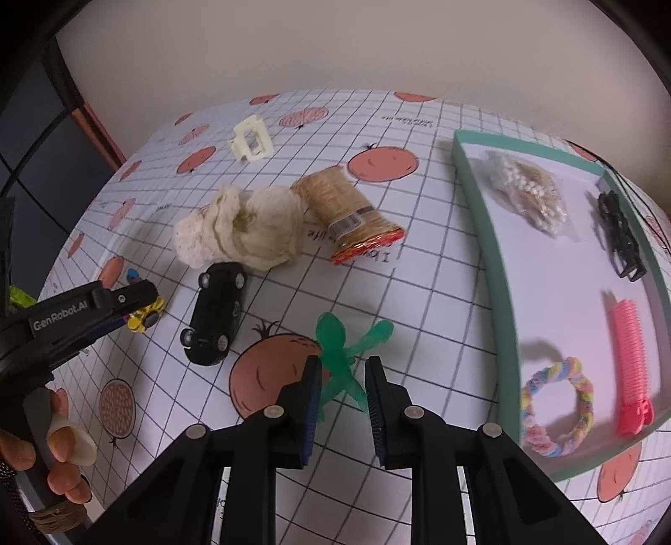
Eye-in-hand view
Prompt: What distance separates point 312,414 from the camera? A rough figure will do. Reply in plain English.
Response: 3 inches or so.

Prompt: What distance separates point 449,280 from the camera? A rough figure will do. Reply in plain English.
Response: 6 inches or so.

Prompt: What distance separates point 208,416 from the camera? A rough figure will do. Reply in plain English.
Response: 6 inches or so.

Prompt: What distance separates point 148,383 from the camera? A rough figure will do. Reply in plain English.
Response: 6 inches or so.

